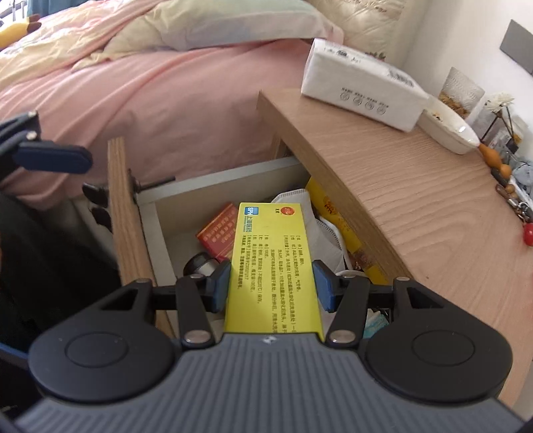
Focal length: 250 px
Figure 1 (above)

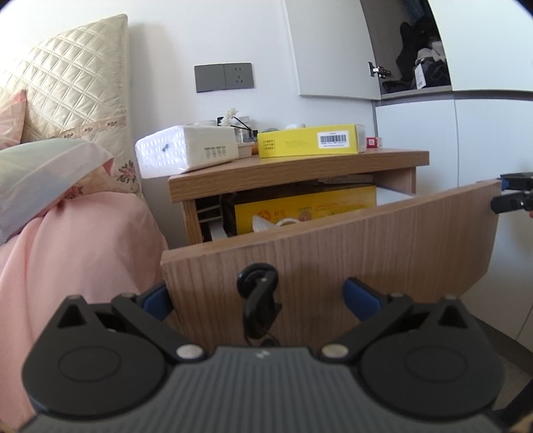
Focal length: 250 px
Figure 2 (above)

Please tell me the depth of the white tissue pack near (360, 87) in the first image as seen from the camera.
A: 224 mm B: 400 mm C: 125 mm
A

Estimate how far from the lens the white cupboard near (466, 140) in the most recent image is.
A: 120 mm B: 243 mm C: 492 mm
C

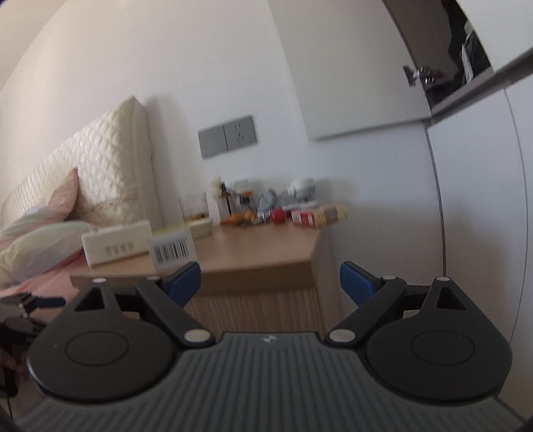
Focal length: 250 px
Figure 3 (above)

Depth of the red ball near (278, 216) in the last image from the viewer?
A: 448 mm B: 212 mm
A

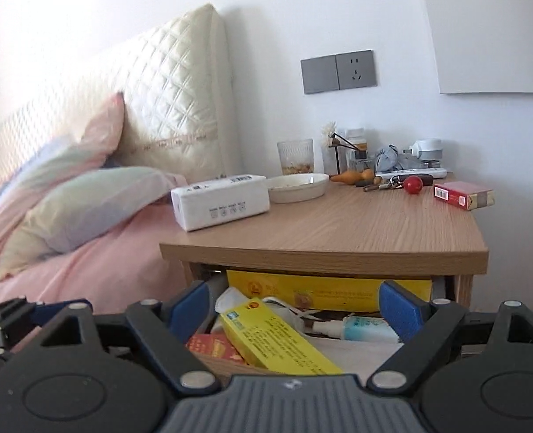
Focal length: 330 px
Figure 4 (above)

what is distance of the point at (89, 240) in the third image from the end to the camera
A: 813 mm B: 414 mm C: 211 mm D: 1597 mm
C

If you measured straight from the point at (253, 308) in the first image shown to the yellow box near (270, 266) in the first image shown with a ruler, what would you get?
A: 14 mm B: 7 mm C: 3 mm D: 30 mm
D

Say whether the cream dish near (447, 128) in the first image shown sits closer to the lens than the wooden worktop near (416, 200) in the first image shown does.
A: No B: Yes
A

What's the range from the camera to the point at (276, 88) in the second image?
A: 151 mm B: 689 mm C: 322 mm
B

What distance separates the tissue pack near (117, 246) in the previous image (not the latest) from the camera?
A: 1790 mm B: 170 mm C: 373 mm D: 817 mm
C

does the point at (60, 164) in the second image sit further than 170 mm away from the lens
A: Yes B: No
A

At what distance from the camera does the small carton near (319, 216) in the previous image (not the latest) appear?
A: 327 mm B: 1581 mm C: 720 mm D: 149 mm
A

